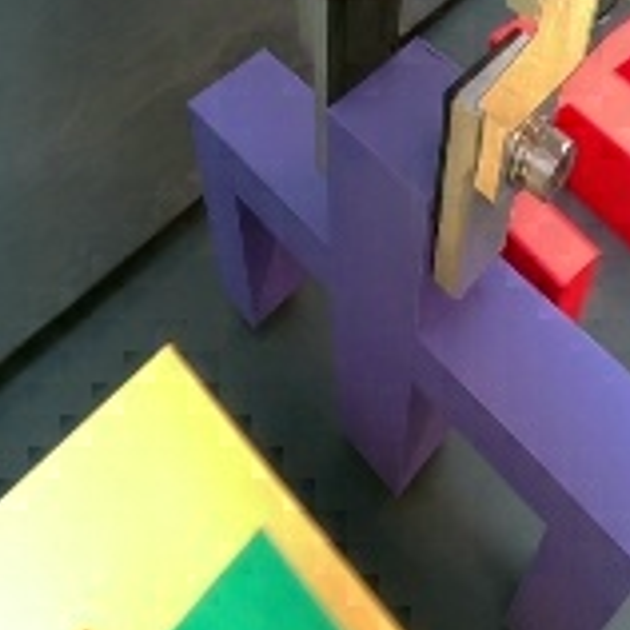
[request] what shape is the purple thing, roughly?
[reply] like a chunky letter e or m
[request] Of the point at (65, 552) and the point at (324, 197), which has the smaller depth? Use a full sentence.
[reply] In the depth comparison of the point at (65, 552) and the point at (324, 197), the closer one is the point at (65, 552).
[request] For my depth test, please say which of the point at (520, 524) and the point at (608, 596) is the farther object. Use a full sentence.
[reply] Of the point at (520, 524) and the point at (608, 596), the one with the larger depth is the point at (520, 524).
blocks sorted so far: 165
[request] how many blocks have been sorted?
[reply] 165 blocks
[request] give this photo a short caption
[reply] A gripper reaches in beside a purple block, with red and yellow pieces nearby.
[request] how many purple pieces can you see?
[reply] There is one purple piece.
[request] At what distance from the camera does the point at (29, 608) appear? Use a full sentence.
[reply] In this image, the depth of the point at (29, 608) is roughly 14.4 centimeters.
